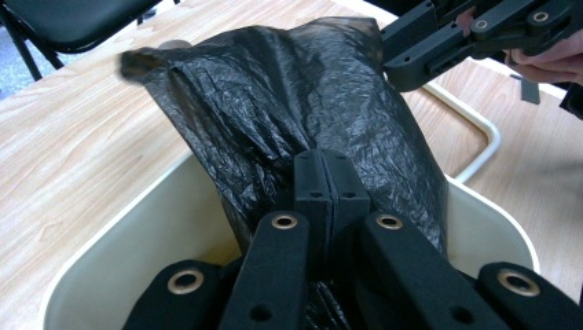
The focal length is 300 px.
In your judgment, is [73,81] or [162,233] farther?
[73,81]

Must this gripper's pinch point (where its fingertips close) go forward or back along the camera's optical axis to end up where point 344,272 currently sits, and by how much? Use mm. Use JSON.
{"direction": "back", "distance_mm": 28}

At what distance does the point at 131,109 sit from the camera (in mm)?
348

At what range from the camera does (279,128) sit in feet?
0.405

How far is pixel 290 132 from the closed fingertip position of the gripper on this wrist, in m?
0.025

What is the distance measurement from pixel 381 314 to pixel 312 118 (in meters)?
0.087

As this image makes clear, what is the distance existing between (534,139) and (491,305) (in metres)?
0.385

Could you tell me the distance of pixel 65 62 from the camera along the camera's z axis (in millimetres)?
742

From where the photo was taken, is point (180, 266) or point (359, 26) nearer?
point (180, 266)

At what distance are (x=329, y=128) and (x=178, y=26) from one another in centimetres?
40.3

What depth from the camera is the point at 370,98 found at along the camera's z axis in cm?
14.3

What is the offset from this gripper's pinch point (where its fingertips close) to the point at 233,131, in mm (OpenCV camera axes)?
(-32, -19, 1)

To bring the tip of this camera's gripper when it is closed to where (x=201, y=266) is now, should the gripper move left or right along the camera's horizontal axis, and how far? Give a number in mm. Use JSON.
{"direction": "left", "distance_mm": 29}

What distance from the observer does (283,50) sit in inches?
6.33

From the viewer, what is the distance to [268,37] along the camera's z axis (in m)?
0.162

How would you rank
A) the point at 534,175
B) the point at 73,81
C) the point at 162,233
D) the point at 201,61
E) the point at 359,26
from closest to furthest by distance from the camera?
the point at 201,61, the point at 162,233, the point at 359,26, the point at 534,175, the point at 73,81

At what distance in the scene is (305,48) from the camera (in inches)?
6.48

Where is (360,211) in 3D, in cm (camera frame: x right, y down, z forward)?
(1.9, 1.2, 8.0)

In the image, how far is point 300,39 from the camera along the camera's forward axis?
0.168 meters

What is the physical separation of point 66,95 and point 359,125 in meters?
0.380

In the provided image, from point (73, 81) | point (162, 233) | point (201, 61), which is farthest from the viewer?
point (73, 81)

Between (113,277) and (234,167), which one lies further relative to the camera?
(113,277)

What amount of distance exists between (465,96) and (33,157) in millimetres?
503

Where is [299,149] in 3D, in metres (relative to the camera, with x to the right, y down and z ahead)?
(0.004, -0.006, 0.121)

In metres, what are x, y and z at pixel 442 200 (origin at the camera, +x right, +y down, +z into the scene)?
(0.065, 0.015, 0.126)

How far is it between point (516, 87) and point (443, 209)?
37.8cm

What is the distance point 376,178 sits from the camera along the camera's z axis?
0.118 meters
